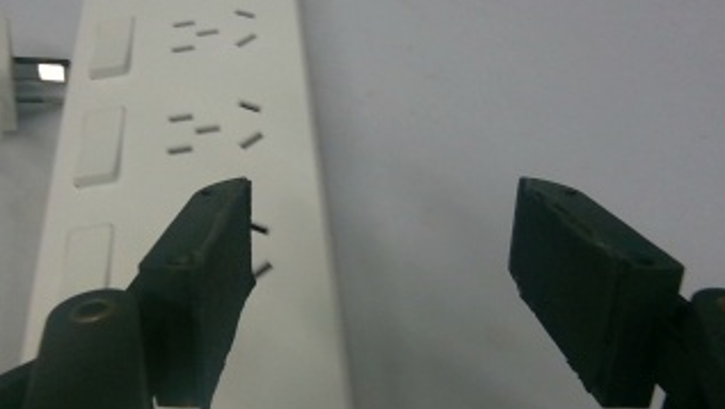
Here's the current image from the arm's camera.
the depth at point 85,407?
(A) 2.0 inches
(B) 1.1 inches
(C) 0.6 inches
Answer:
A
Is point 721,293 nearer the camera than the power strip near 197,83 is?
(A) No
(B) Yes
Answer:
B
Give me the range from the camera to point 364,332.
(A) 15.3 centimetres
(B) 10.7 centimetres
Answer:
A
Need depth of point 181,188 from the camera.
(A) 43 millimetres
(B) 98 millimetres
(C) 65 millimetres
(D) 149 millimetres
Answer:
D
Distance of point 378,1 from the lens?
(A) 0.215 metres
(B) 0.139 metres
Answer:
A
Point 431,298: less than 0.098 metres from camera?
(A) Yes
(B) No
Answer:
B
